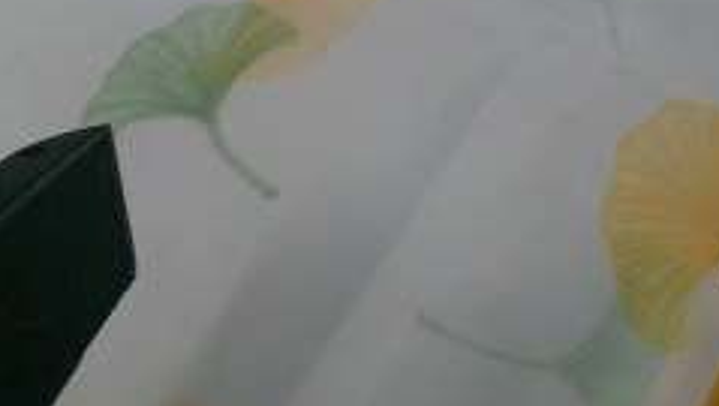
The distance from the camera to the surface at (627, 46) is 16.0 centimetres.
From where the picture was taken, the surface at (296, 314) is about 14.1 centimetres away.
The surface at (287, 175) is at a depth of 15.4 centimetres.
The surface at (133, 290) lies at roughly 14.4 centimetres from the camera.
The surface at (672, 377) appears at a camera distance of 13.1 centimetres.
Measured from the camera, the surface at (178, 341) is 14.0 centimetres away.
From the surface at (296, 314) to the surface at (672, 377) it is 7.8 centimetres.
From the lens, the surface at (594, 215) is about 14.5 centimetres away.
